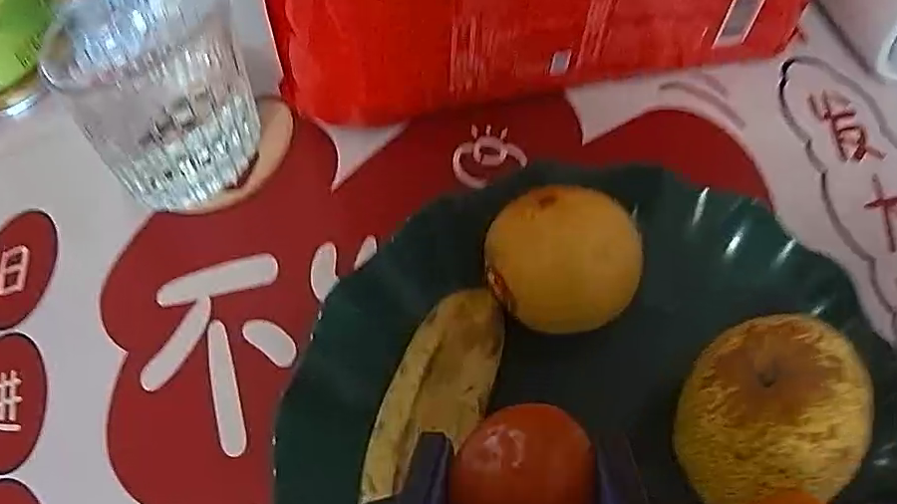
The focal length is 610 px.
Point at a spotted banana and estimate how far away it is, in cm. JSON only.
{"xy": [437, 380], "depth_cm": 18.2}
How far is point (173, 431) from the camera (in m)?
0.20
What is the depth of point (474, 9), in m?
0.21
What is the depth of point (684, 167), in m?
0.27
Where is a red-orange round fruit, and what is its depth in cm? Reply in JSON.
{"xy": [523, 495], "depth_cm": 10.5}
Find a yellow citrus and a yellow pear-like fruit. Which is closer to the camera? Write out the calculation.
Yellow citrus: pixel (563, 259), depth ≈ 18.9 cm
Yellow pear-like fruit: pixel (775, 415), depth ≈ 16.2 cm
Comparison: 16.2 < 18.9
Closer to the camera: yellow pear-like fruit
